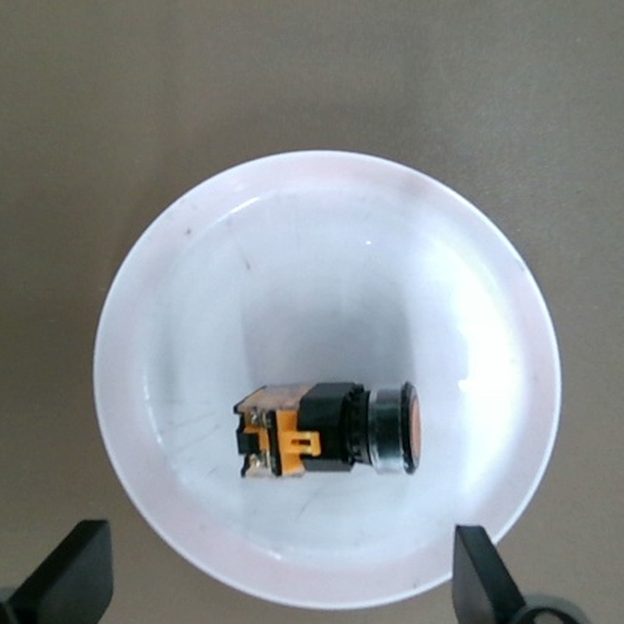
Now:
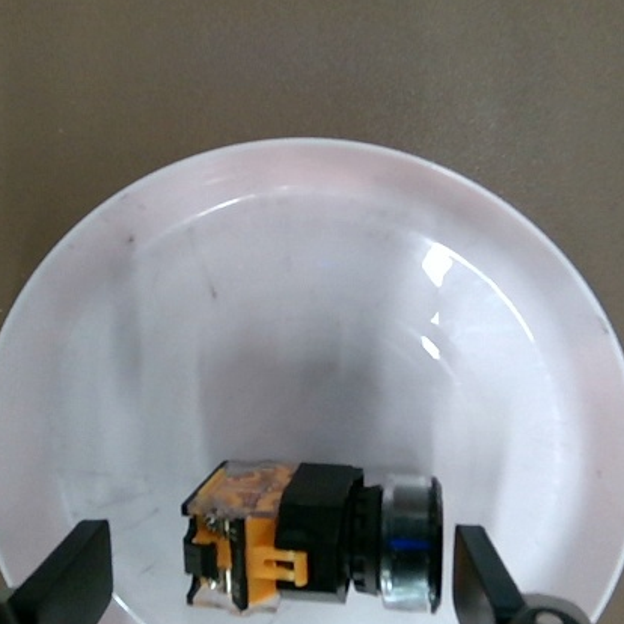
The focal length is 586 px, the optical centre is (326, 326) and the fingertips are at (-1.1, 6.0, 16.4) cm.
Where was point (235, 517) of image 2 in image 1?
[269, 410]
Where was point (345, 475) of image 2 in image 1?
[346, 386]
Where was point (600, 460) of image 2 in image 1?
[535, 369]
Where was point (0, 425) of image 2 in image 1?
[109, 370]
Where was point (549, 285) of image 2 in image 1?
[485, 243]
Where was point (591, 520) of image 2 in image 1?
[531, 414]
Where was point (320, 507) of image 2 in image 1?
[327, 402]
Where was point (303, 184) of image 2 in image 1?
[305, 183]
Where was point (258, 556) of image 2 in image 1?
[286, 438]
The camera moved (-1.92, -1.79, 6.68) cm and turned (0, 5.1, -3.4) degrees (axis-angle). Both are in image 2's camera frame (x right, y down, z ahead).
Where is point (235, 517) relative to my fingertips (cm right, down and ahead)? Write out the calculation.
Match in image 1: (269, 410)
Lens distortion: small
Corrected for the turn = (269, 410) rotated by (0, -5.1, 3.4) degrees = (211, 406)
Disparity in y = 406 - 517 = -111 px
Pixels from centre = 406 - 326 = 80 px
Depth = (focal length * move down - pixels from centre * move ahead) / disparity = (586 * (-1.79) - 80 * 6.68) / (-111) = (-1048.94 - 534.4) / (-111) = -1583.34 / (-111) = 14.3 cm
Right of the camera = (x - centre x) * depth / focal length = (235 - 326) * 14.3 / 586 = -2.2 cm
Down from the camera = (y - centre y) * depth / focal length = (517 - 326) * 14.3 / 586 = 4.7 cm
Offset = (right, down, depth) - fingertips = (-2.2, 4.7, 14.3) - (-1.1, 6.0, 16.4) = (-1.1, -1.3, -2.1) cm
Would closing now pinch that exact spot? maybe
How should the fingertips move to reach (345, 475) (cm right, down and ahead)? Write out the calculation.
Match in image 1: (346, 386)
Lens distortion: small
Corrected for the turn = (346, 386) rotated by (0, -5.1, 3.4) degrees = (290, 386)
Disparity in y = 386 - 475 = -89 px
Pixels from centre = 386 - 326 = 60 px
Depth = (focal length * move down - pixels from centre * move ahead) / disparity = (586 * (-1.79) - 60 * 6.68) / (-89) = (-1048.94 - 400.8) / (-89) = -1449.74 / (-89) = 16.3 cm
Right of the camera = (x - centre x) * depth / focal length = (345 - 326) * 16.3 / 586 = 0.5 cm
Down from the camera = (y - centre y) * depth / focal length = (475 - 326) * 16.3 / 586 = 4.1 cm
Offset = (right, down, depth) - fingertips = (0.5, 4.1, 16.3) - (-1.1, 6.0, 16.4) = (1.6, -1.9, -0.1) cm
Would closing now pinch that exact spot? maybe
